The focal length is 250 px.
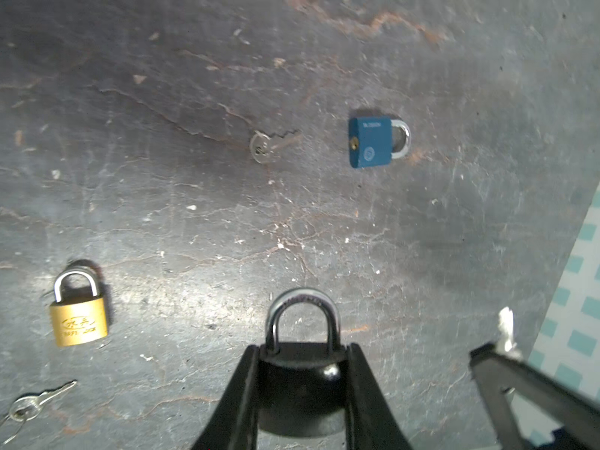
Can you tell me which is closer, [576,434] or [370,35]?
[576,434]

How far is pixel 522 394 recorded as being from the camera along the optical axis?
0.14 m

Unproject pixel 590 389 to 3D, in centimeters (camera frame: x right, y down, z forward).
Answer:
(47.3, 25.0, 41.8)

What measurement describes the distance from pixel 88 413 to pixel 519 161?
49.0 cm

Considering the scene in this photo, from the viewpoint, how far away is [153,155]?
0.508 feet

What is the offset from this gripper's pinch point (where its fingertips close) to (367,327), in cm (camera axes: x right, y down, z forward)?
(7.2, 5.1, 16.9)

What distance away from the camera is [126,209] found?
0.15 meters

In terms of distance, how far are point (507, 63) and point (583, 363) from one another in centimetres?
48.4

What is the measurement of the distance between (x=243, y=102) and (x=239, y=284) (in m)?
0.12

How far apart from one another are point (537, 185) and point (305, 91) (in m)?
0.37

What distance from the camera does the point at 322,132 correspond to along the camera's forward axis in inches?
7.83

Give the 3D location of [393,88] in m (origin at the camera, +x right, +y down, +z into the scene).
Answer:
(0.082, -0.113, 0.218)

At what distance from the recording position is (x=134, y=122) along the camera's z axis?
0.483 feet

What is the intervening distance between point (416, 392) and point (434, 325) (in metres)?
0.09

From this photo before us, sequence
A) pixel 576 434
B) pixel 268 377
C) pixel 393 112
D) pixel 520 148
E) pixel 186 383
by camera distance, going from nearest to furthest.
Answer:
pixel 268 377 < pixel 576 434 < pixel 186 383 < pixel 393 112 < pixel 520 148

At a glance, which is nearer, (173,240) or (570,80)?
(173,240)

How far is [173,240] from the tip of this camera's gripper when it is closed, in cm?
11.9

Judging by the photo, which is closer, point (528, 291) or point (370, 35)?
point (370, 35)

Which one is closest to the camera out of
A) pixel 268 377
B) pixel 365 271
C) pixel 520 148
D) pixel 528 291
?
pixel 268 377

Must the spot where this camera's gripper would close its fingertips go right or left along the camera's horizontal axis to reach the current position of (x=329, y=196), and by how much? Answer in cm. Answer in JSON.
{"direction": "right", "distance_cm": 2.6}

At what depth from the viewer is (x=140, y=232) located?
160 mm

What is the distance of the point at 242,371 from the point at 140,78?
0.16 metres

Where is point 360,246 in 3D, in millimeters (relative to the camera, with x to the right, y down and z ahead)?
(57, 19, 239)

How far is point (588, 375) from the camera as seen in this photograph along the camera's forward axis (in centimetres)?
42.4

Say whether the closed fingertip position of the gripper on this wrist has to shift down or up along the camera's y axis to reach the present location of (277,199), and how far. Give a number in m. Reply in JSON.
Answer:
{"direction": "up", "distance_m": 0.067}

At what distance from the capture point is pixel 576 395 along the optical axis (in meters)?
0.13

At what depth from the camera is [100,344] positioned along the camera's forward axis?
164 mm
